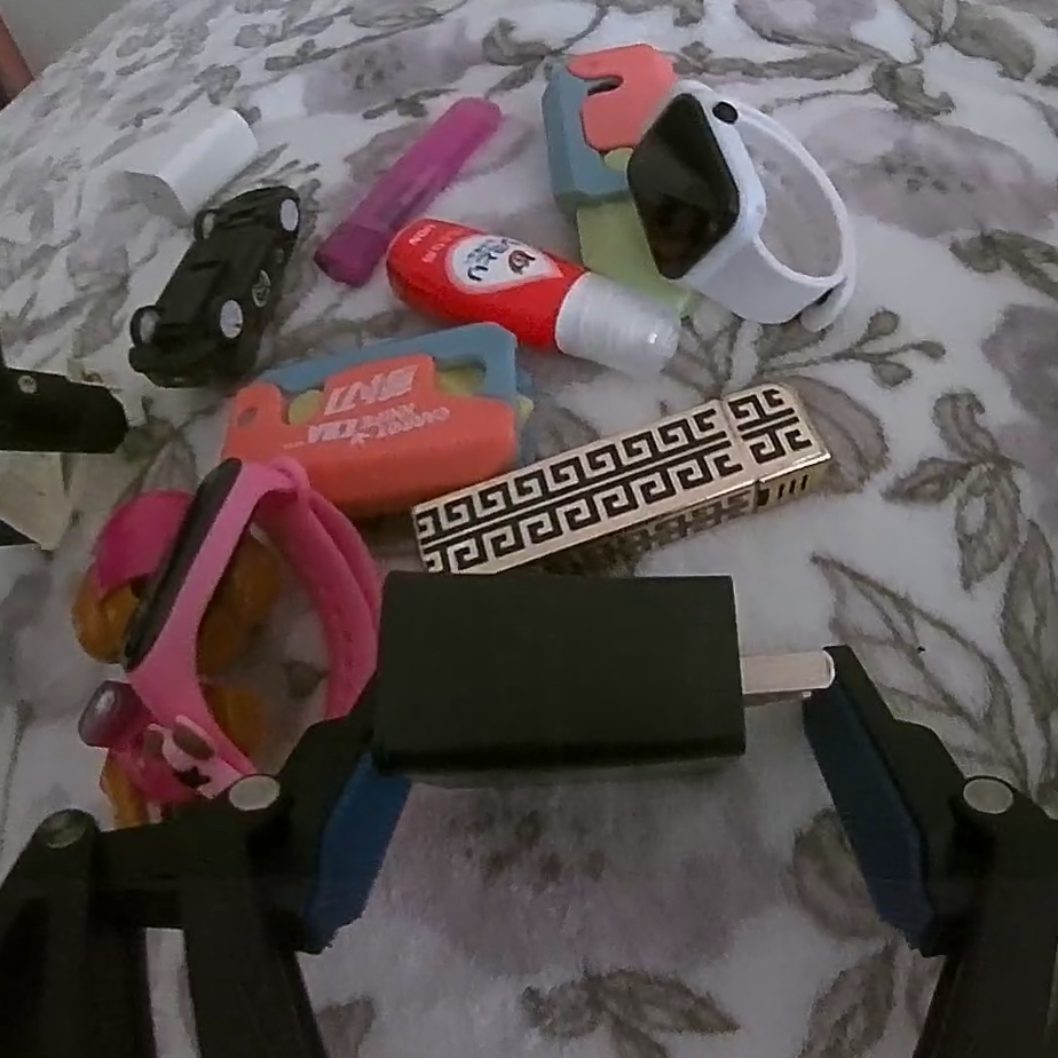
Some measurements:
Seen from the camera, which direction should I sweep my arm to get from the toy over to the black plug adapter: right or left? right
Splitting the picture with one vertical line so the black plug adapter and the toy land on different sides, which side gets the toy: left or right? left
Scanning this image left to right, as in English, would you reach the white smartwatch after or before the centre? after
A shout from the camera bounces off each object. Which of the black plug adapter or the toy sends its echo back quicker? the black plug adapter
Would the centre of the photo get closer to the white smartwatch if the white smartwatch were nudged slightly leftward? yes
